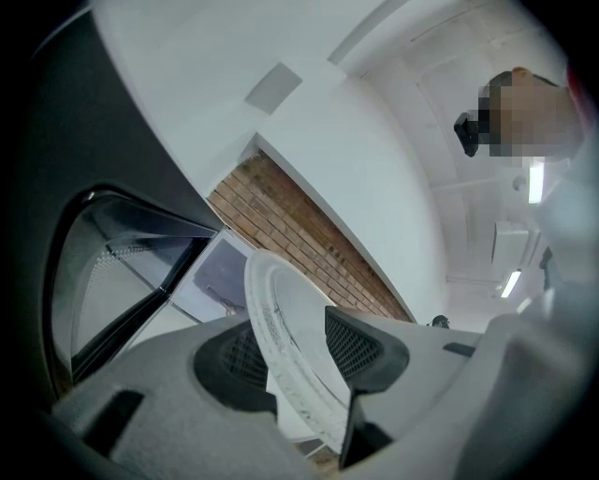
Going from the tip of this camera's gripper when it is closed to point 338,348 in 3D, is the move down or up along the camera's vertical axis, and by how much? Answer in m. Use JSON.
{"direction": "down", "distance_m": 0.028}

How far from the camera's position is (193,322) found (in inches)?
10.87

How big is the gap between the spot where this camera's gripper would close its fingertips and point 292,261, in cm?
67.4

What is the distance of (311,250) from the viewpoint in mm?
830

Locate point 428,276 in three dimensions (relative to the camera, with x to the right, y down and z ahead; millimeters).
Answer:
(1681, 484, 1446)

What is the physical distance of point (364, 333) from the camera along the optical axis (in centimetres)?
6.6

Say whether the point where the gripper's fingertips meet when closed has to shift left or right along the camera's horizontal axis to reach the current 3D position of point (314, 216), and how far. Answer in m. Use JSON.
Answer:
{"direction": "right", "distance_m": 0.082}

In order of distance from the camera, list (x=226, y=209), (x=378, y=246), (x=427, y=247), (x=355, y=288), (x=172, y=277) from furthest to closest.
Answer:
(x=427, y=247) > (x=355, y=288) > (x=378, y=246) > (x=226, y=209) > (x=172, y=277)

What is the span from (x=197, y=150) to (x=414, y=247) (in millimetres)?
1730

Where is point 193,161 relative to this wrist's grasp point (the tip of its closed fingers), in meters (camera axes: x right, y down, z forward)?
(-0.376, -0.321, 0.273)

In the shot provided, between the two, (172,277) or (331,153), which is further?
(331,153)

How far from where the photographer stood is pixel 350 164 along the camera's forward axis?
2.524ft

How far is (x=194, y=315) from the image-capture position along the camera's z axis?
279 millimetres

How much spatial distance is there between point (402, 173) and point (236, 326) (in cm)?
159.2

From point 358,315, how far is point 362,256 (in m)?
1.043

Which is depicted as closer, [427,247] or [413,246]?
[413,246]

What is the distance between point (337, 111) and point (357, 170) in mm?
434

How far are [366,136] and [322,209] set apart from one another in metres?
0.696

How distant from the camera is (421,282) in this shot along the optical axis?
52.49 inches

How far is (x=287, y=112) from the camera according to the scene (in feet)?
1.914

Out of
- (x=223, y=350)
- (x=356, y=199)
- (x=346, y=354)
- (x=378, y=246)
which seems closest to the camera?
(x=223, y=350)

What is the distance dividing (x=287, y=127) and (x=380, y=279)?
1327 mm

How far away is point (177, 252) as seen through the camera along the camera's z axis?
192 mm

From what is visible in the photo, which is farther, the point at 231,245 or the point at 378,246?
the point at 378,246

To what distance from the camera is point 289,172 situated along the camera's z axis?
0.682m

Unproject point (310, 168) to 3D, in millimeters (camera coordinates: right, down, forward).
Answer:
(50, -352, 655)

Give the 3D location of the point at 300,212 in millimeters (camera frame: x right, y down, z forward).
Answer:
(5, -155, 801)
